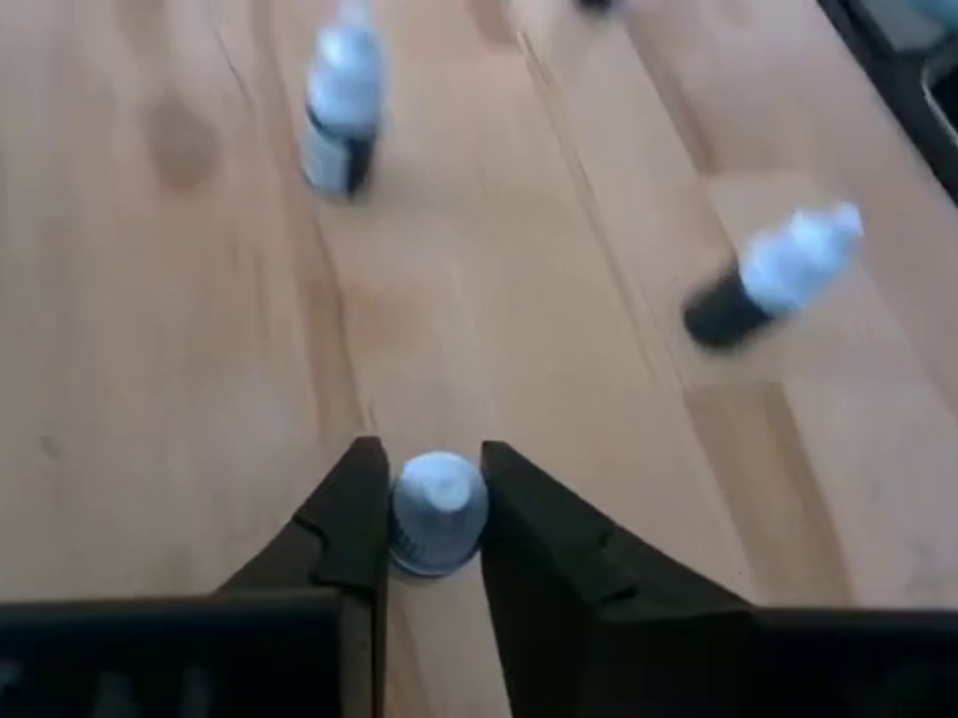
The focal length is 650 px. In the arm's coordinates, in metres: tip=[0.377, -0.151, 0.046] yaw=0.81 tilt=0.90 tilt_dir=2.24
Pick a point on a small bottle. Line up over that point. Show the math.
Small bottle: at (436, 513)
Spot straight below the gripper: (410, 540)
Gap right in the picture: about -0.007 m (measured in the arm's xy plane; from this camera angle, the point appears right of the landing spot)
Gap up in the picture: about -0.012 m (measured in the arm's xy plane; from this camera angle, the point appears above the landing spot)
Picture right, in the arm's axes = (cos(yaw), sin(yaw)) = (cos(0.81), sin(0.81)) = (0.689, 0.724)
Picture up, in the arm's axes = (-sin(yaw), cos(yaw)) = (-0.724, 0.689)
Move = gap right * picture right + gap up * picture up = -0.007 * (0.689, 0.724) + (-0.012) * (-0.724, 0.689) = (0.004, -0.013) m
New position = tip + move = (0.377, -0.151) + (0.004, -0.013) = (0.381, -0.164) m
Distance to move = sqrt(0.004^2 + (-0.013)^2) = 0.014 m
Lined up to begin with (within 0.02 m)? 0.014 < 0.02, so yes
